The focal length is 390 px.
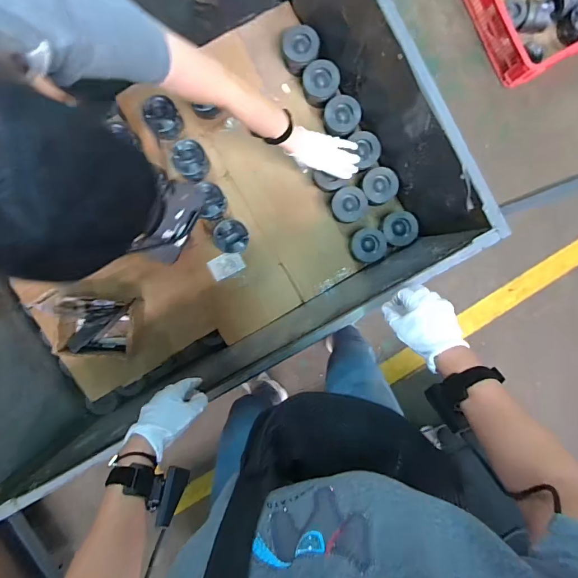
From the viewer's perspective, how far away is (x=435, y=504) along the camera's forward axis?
0.922ft

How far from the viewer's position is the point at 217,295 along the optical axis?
1.08 metres

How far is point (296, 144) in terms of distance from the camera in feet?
2.85

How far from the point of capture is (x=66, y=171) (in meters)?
0.31

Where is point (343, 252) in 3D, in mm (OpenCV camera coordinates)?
(153, -103, 1097)

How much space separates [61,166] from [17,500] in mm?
714

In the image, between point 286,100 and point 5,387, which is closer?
point 5,387

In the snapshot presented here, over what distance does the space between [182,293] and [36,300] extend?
393mm

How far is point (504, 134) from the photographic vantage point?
4.505 feet

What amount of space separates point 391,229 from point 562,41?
858 mm

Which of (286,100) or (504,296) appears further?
(504,296)

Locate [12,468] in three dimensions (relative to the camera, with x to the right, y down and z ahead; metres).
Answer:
(-0.570, 0.370, 0.807)

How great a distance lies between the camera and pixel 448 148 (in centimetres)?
69.2

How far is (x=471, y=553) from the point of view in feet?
0.80

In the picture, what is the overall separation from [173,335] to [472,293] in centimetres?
102.3

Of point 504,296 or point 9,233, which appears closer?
point 9,233

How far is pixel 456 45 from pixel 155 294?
1263 millimetres

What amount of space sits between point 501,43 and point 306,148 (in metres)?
0.82

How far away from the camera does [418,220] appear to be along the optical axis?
3.218ft

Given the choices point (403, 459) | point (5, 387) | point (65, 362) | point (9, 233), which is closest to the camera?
point (9, 233)

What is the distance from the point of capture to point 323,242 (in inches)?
43.38

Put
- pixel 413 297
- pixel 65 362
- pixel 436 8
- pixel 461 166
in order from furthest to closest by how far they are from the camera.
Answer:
pixel 436 8
pixel 65 362
pixel 461 166
pixel 413 297

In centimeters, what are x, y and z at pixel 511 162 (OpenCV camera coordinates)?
(79.6, -45.4, 140.1)
